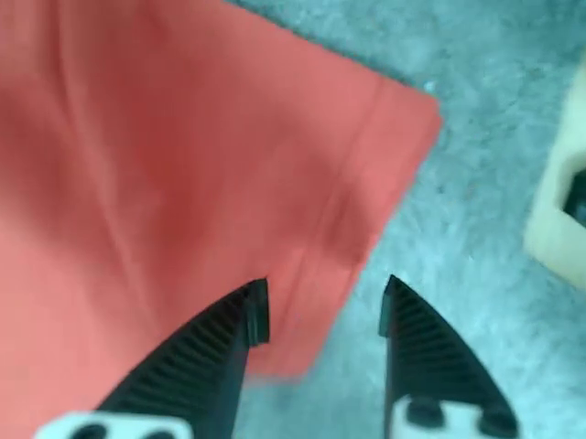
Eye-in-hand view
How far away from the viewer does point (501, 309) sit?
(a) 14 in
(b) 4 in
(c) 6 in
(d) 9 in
c
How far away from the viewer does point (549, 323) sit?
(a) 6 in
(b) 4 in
a
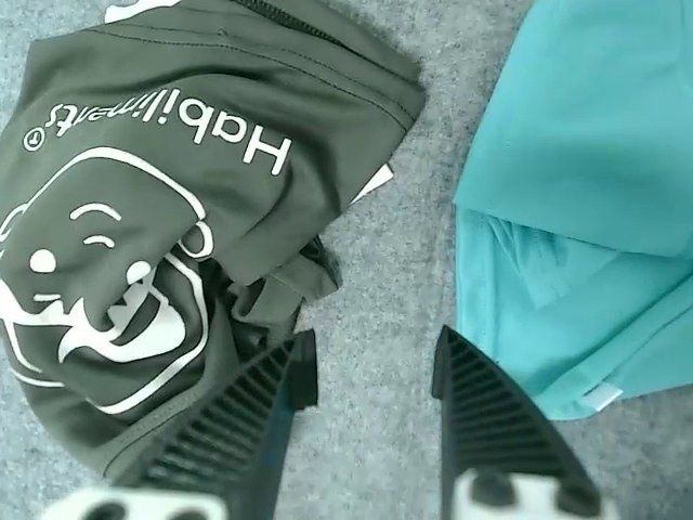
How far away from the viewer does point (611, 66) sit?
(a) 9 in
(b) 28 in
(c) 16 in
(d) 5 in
a
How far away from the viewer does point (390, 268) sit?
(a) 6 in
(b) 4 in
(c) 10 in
c
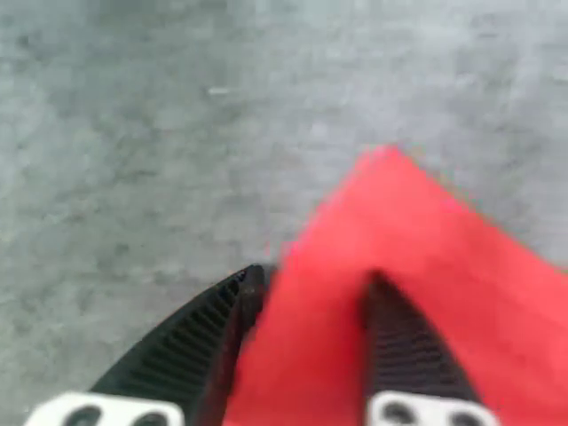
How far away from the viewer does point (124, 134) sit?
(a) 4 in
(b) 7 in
a
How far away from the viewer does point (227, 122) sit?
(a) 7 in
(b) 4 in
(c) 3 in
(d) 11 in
b
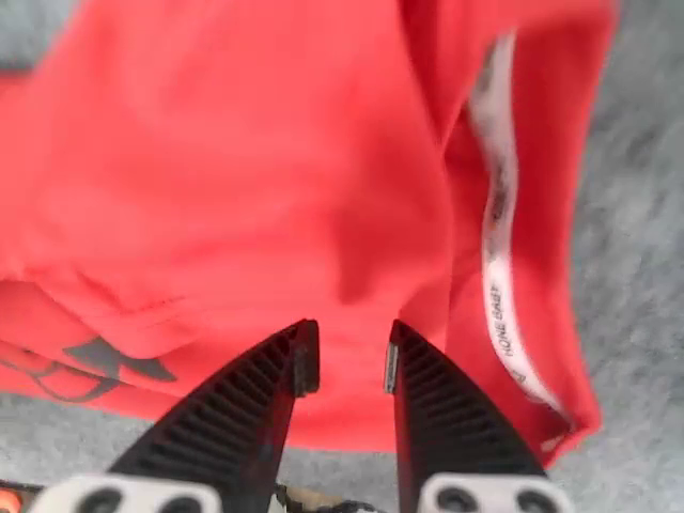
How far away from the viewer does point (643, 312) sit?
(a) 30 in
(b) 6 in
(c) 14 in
b
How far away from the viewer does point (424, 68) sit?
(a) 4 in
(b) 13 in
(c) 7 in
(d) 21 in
a
